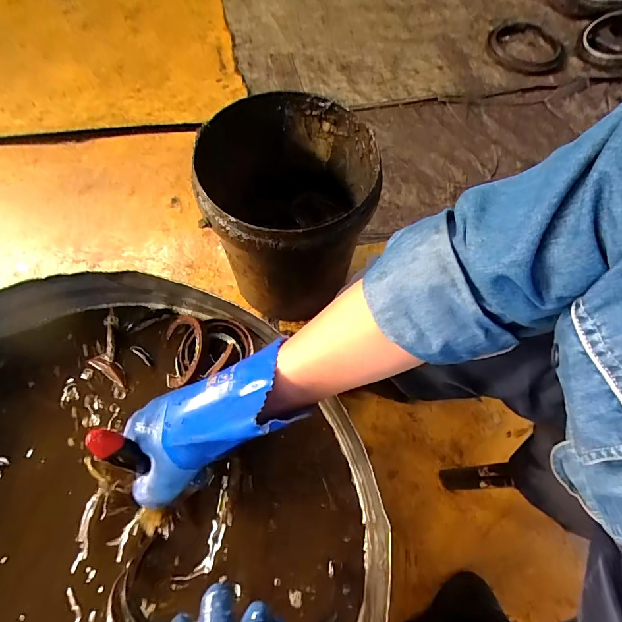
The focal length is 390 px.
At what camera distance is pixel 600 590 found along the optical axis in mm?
357

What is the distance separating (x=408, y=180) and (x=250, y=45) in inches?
22.86

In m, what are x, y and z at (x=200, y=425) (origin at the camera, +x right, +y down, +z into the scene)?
(-0.086, 0.089, 0.300)

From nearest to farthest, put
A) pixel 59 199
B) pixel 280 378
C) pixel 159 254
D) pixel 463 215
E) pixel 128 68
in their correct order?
pixel 463 215
pixel 280 378
pixel 159 254
pixel 59 199
pixel 128 68

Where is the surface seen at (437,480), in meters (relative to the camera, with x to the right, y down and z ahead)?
(0.231, 0.309, 0.703)

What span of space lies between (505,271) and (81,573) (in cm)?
47.0

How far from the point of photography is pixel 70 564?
38.5 centimetres

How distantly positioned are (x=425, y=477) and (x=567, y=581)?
255 millimetres

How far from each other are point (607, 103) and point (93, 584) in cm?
148.4

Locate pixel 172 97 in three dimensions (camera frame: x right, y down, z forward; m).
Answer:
(-0.373, -0.573, 1.037)

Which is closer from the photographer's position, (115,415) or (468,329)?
(468,329)

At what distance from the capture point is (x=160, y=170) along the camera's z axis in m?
0.97

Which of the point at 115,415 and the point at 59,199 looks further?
the point at 59,199

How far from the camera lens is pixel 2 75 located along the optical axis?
1160mm

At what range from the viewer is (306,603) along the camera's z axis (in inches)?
14.67

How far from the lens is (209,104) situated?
40.04 inches

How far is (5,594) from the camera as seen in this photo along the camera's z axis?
0.38m

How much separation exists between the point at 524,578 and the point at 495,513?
0.10 m

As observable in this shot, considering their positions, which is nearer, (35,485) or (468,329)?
(468,329)

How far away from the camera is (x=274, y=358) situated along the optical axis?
1.059 ft

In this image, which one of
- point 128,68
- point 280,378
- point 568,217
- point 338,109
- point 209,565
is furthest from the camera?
point 128,68

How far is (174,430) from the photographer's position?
31.8 cm

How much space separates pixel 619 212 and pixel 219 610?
1.231 feet
